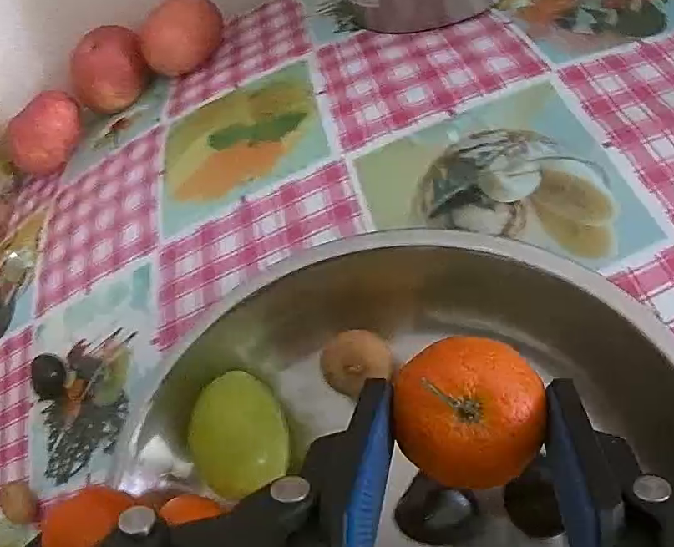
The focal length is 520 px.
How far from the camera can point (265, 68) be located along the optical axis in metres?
0.355

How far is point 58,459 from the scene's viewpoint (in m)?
0.252

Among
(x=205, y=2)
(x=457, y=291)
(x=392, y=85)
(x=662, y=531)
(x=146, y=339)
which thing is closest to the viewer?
(x=662, y=531)

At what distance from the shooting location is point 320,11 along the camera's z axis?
15.01 inches

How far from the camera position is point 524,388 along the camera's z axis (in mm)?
106

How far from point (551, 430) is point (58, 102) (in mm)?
463

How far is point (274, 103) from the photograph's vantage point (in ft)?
1.056

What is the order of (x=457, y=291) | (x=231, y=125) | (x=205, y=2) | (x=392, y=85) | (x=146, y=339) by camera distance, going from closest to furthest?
(x=457, y=291), (x=146, y=339), (x=392, y=85), (x=231, y=125), (x=205, y=2)

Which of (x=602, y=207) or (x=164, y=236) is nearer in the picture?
(x=602, y=207)

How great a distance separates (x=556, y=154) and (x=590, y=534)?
19.4 cm

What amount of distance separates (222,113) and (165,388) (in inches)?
8.18

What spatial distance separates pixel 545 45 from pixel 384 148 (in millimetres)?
116

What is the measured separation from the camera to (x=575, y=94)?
9.19 inches

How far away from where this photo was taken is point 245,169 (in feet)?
0.974

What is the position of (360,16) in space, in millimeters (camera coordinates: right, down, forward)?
(9, -181, 331)

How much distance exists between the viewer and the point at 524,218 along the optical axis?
21.0cm

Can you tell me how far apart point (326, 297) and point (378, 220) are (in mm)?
56

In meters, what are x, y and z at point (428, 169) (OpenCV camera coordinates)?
(0.044, -0.051, 0.245)

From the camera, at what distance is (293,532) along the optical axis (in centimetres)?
7.6

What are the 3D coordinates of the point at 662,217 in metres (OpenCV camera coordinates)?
(0.135, -0.024, 0.183)

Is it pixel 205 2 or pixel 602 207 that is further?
pixel 205 2

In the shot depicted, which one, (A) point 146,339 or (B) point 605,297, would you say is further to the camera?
(A) point 146,339
